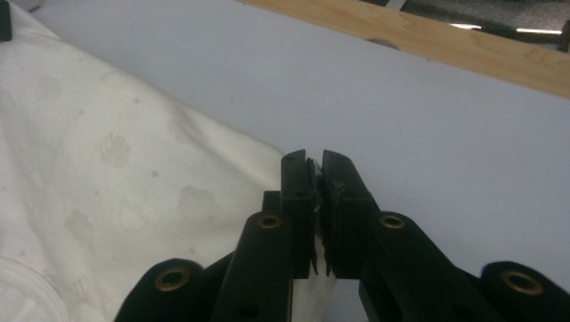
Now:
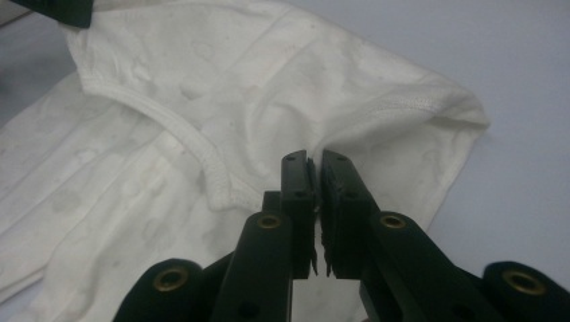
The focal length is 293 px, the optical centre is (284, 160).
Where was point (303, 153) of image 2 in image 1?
moved
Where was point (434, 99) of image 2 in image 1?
hidden
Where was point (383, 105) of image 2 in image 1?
hidden
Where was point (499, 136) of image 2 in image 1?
hidden
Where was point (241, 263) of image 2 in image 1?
on the gripper
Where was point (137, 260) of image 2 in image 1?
out of view
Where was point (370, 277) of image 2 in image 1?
on the gripper
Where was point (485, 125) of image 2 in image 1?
hidden
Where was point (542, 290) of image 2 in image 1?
on the gripper
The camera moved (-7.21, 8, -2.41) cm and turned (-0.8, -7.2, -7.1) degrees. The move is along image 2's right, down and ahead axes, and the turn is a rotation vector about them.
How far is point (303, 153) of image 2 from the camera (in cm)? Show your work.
Same point in image 1: it moved, so can't triangulate
Estimated depth ≈ 11.7 cm
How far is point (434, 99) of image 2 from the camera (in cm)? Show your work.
Same point in image 1: hidden, so can't triangulate
Estimated depth ≈ 13.8 cm
